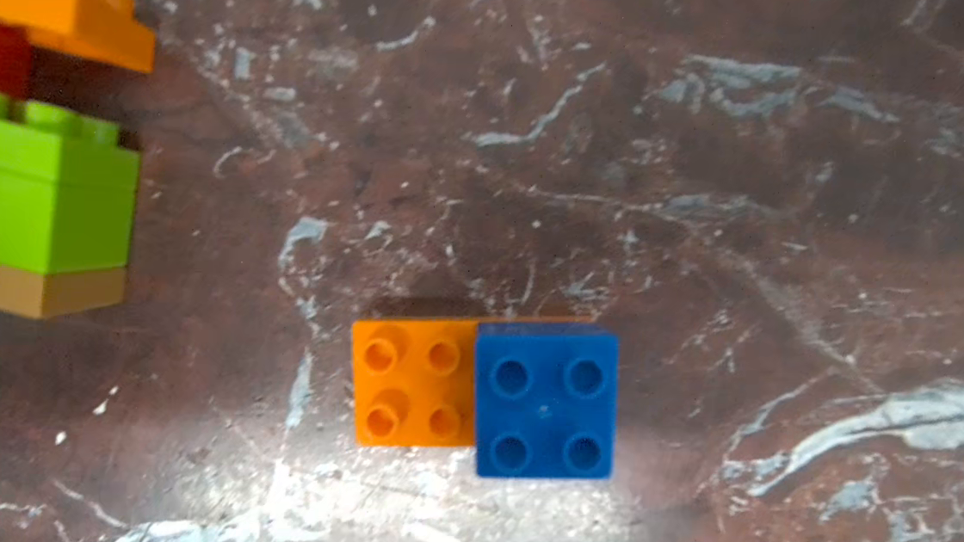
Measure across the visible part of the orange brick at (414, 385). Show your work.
True size ≈ 3.1 cm
Opposite edges: (414, 320), (414, 446)
Size in the image = 446 - 320 = 126 px
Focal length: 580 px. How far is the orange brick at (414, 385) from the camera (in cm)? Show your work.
Depth = focal length × true size / size in the image = 580 × 3.1 / 126 = 14.3 cm
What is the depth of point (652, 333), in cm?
15.8
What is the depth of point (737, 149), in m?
0.150
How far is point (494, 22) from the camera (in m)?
0.148
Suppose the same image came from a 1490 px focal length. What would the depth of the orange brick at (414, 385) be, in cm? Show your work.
Depth = focal length × true size / size in the image = 1490 × 3.1 / 126 = 36.7 cm
